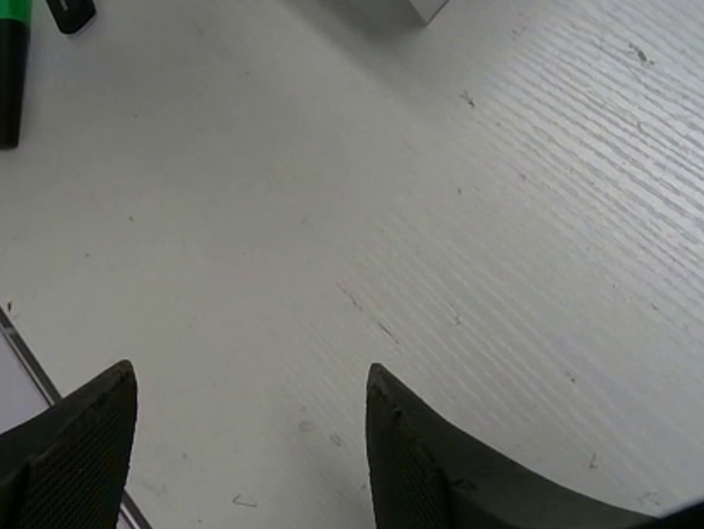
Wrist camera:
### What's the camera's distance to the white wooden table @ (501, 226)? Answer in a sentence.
It's about 27.0 cm away.

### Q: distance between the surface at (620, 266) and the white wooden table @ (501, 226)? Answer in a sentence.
That's roughly 4.5 cm.

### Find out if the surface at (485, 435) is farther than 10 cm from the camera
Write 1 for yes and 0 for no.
1

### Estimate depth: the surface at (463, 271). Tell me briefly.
27.4 cm, roughly.

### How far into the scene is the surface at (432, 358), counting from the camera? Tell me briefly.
Estimated at 27.5 cm.

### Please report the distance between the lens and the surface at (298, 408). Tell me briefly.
Estimated at 29.4 cm.

